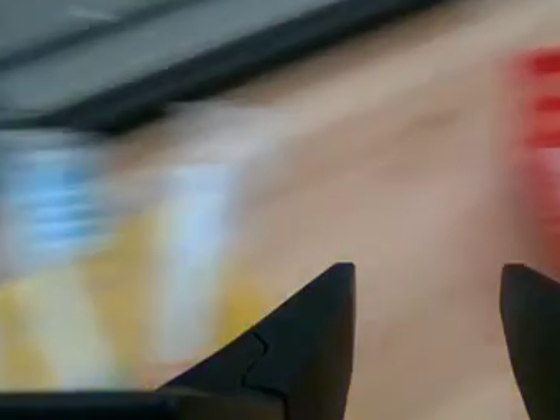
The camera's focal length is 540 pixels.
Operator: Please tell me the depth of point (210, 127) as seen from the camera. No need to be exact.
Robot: 272 mm.
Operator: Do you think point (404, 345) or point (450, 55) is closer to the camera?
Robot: Point (404, 345).
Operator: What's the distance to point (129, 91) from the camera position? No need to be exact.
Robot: 269 mm.
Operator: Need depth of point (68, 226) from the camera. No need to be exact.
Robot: 255 mm.
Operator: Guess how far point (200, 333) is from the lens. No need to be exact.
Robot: 225 mm.
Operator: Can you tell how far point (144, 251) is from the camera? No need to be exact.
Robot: 245 mm.
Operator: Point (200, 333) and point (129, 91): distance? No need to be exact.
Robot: 121 mm.
